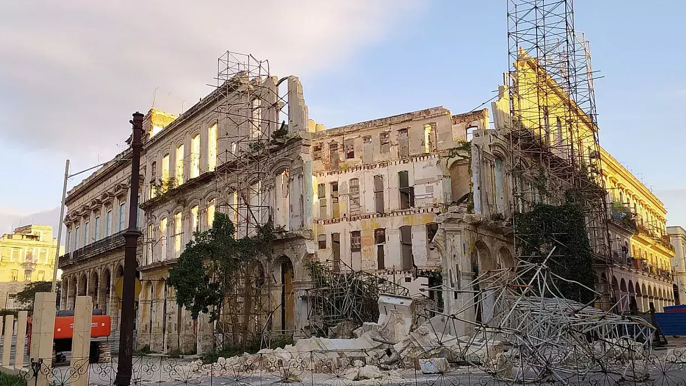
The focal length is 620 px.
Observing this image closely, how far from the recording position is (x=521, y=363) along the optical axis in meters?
12.8

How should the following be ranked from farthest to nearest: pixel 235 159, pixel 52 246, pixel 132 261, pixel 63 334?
pixel 52 246
pixel 235 159
pixel 63 334
pixel 132 261

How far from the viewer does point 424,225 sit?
39070 mm

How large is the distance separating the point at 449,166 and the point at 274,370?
22.5 m

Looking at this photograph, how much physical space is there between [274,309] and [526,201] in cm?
1395

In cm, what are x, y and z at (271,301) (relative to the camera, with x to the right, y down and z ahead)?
(-321, 487, 2784)

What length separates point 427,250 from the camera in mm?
38649

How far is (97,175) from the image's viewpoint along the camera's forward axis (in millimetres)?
47291

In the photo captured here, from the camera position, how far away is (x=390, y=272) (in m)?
38.9

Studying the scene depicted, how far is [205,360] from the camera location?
942 inches

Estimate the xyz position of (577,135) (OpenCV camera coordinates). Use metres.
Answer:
(14.96, -3.64, 40.90)

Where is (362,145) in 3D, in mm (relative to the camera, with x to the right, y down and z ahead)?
(1300, -3244, 42776)

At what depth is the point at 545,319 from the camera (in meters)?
13.3

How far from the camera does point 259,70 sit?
101 feet

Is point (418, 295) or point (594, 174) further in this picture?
point (594, 174)

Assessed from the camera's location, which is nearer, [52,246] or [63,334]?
[63,334]

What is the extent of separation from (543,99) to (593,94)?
2.57 meters

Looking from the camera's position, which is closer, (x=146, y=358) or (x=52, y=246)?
(x=146, y=358)

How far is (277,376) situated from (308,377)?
1.01 metres

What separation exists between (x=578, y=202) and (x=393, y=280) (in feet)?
36.8

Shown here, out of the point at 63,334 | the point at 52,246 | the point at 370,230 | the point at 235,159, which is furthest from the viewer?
the point at 52,246

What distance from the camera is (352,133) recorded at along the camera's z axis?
43382 millimetres

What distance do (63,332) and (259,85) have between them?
1452cm
